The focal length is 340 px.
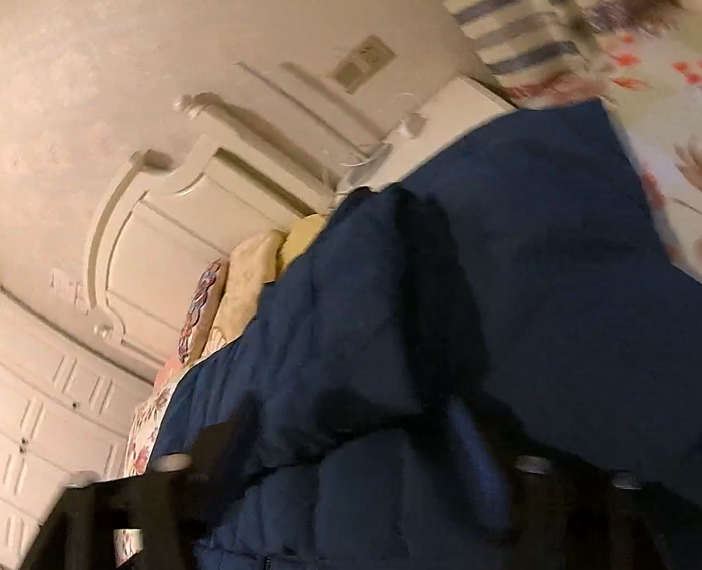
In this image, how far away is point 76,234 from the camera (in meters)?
1.173

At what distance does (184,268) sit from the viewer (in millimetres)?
1237

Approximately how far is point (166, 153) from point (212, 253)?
1.334ft

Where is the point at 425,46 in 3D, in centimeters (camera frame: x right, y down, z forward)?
(18.7, -61.6, 71.5)

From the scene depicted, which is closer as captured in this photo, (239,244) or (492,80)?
(492,80)

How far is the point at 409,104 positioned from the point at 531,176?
2.732ft

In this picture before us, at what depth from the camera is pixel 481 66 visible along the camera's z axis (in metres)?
0.731

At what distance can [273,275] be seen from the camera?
971 millimetres

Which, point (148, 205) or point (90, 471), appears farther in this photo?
point (90, 471)

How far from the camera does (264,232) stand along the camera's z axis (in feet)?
3.534

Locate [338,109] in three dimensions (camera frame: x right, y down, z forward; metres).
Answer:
(-0.034, -0.484, 0.862)

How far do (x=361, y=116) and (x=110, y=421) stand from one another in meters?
2.224

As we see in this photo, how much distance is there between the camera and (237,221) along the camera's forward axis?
3.561 feet

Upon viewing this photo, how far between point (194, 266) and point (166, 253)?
12.5 centimetres

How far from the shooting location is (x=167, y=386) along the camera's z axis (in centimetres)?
53.8

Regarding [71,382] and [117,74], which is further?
[71,382]

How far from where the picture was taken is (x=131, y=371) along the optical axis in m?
1.987

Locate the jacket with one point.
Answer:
(546, 299)
